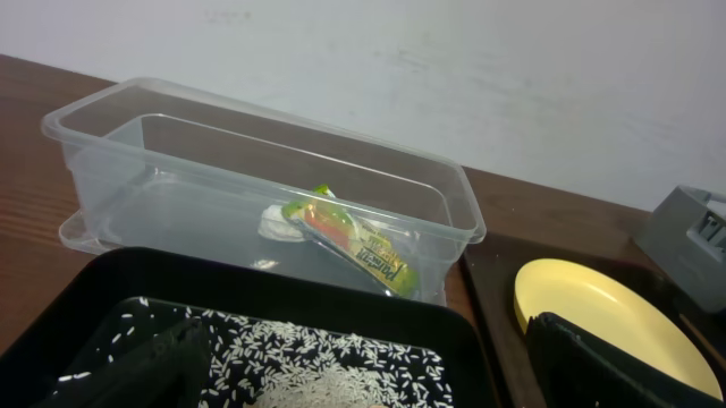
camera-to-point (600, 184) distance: 0.662 m.
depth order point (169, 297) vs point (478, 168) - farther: Point (478, 168).
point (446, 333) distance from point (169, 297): 0.208 m.
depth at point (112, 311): 0.248 m.
